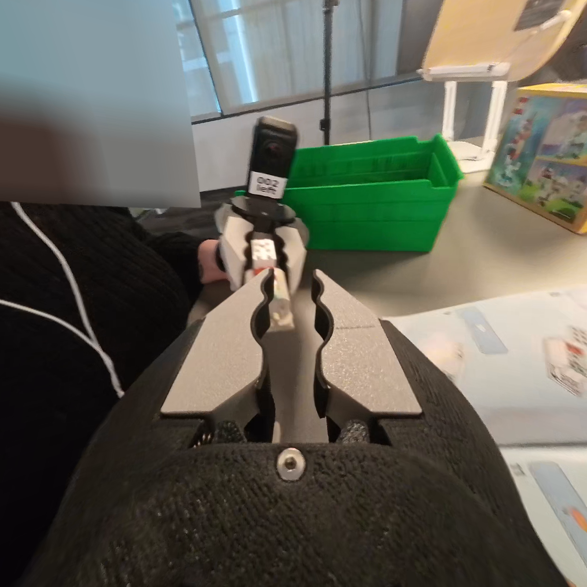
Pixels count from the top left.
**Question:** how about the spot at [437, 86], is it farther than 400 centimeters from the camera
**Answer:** No.

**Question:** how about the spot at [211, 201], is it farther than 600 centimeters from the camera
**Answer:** No.

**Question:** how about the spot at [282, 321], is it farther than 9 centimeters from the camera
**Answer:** Yes.

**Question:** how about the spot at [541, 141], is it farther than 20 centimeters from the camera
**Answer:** Yes.

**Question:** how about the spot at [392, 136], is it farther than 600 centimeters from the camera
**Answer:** No.

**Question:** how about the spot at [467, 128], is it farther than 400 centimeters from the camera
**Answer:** No.

